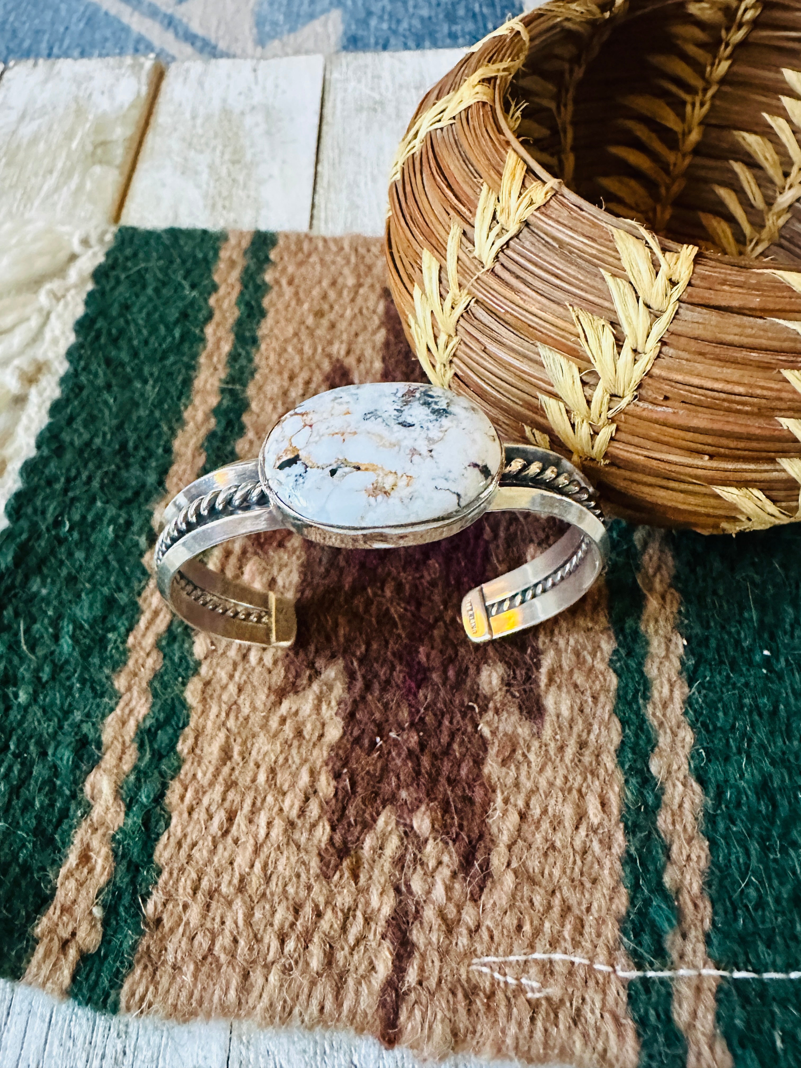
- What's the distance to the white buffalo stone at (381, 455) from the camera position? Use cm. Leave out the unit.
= 15.8
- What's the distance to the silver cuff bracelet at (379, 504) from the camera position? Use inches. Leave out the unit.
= 6.1
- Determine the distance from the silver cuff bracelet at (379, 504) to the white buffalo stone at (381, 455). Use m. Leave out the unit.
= 0.007
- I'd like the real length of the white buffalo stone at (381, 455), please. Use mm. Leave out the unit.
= 32
